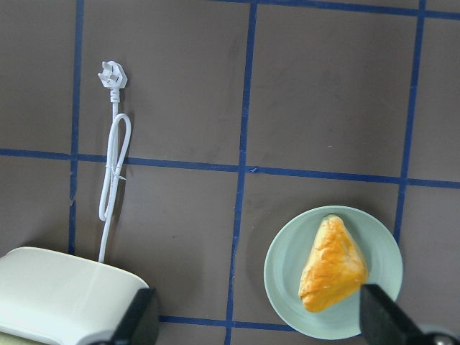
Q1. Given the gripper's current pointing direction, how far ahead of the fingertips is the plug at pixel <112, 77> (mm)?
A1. 314mm

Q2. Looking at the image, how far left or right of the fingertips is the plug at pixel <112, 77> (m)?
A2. 0.177m left

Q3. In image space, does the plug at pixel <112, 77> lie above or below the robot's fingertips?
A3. above

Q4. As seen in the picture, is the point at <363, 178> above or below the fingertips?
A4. above

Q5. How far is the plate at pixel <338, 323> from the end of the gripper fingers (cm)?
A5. 40.4cm

